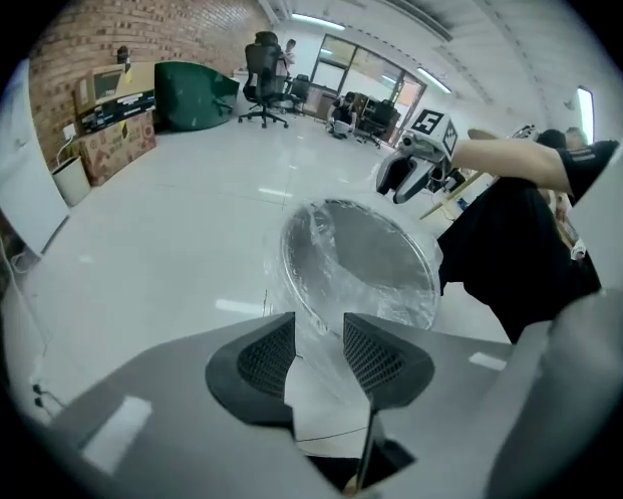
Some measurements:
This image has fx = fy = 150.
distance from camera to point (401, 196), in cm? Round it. around 24 centimeters
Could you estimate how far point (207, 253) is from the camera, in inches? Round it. around 17 inches
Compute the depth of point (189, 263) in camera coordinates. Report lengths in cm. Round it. around 40 centimeters
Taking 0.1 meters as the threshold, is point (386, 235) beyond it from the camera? yes
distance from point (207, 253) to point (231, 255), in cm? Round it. around 8 centimeters
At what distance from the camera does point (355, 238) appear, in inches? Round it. around 11 inches
